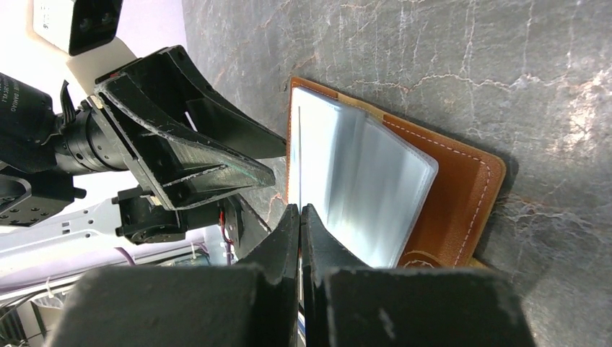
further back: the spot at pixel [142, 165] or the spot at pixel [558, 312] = the spot at pixel [142, 165]
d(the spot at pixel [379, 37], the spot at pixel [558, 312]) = 128 mm
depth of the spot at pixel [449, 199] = 120 mm
